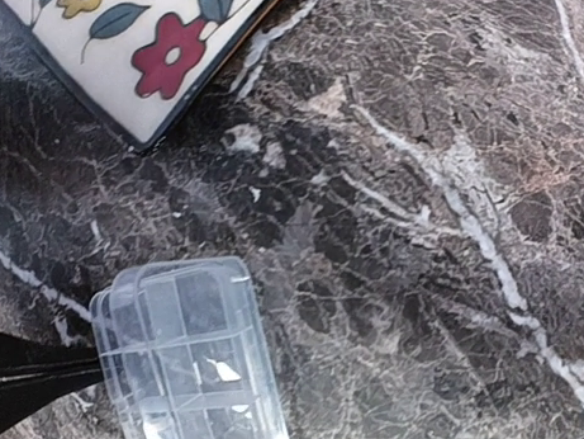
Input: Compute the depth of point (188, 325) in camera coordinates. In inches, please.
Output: Approx. 6.6 inches.
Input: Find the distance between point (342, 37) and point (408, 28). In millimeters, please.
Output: Approx. 26 millimeters.
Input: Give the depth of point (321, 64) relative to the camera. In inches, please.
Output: Approx. 6.3 inches.
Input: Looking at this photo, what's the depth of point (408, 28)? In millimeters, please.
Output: Approx. 151 millimeters.
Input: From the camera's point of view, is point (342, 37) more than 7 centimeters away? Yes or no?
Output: Yes.
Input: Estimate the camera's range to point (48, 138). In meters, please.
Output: Approx. 0.200 meters.
